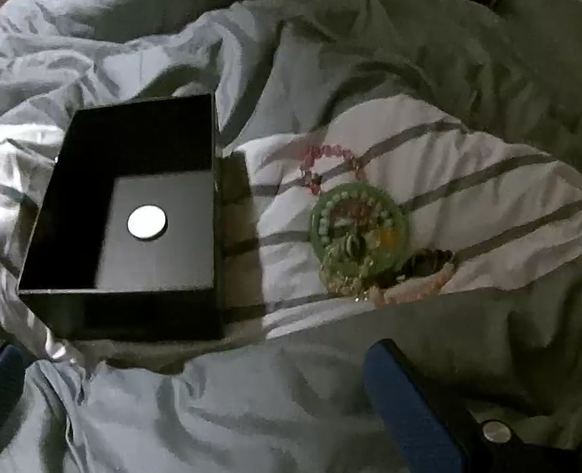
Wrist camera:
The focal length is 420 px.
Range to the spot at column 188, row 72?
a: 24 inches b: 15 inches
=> b: 15 inches
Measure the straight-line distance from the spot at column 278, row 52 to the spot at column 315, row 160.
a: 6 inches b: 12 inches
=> a: 6 inches
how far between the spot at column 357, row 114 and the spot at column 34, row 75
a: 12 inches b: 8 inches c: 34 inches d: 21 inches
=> a: 12 inches
